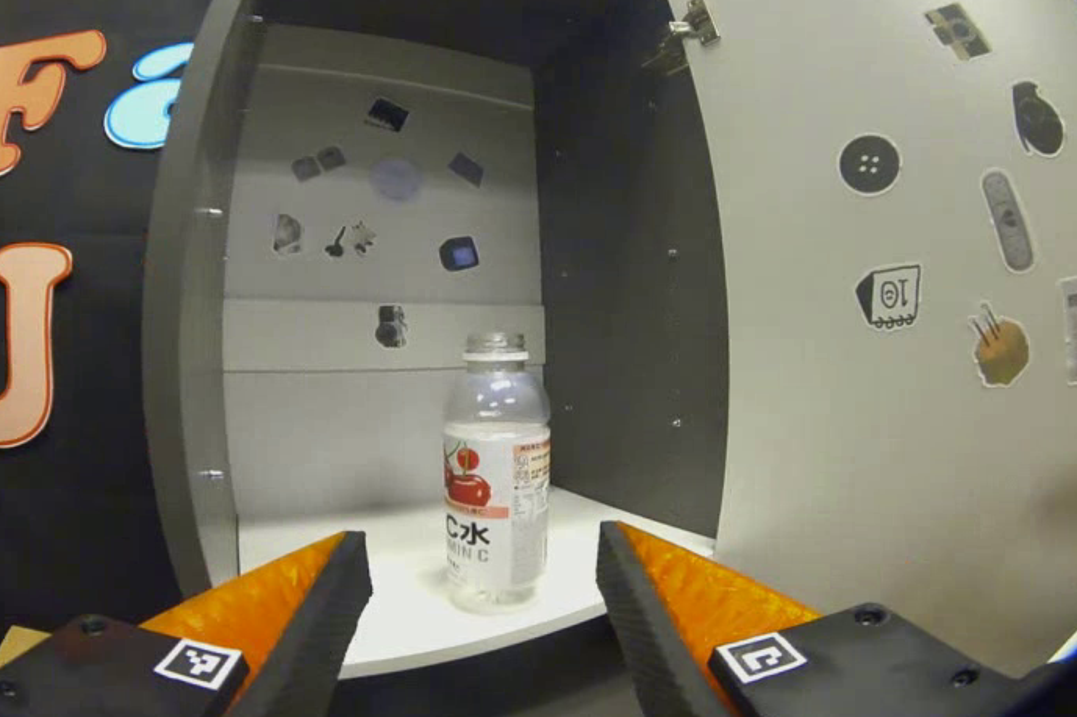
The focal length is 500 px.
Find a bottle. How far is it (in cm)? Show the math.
Location: (497, 408)
Edge pixels: (444, 471), (549, 471)
Span in pixels = 549 − 444 = 105 px
Actual span ≈ 6.0 cm
Depth = focal length × actual span ÷ span in pixels = 500 × 6.0 ÷ 105 = 28.6 cm
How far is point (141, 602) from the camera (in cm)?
46.1
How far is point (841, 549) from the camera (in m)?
0.22
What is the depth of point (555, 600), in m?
0.27
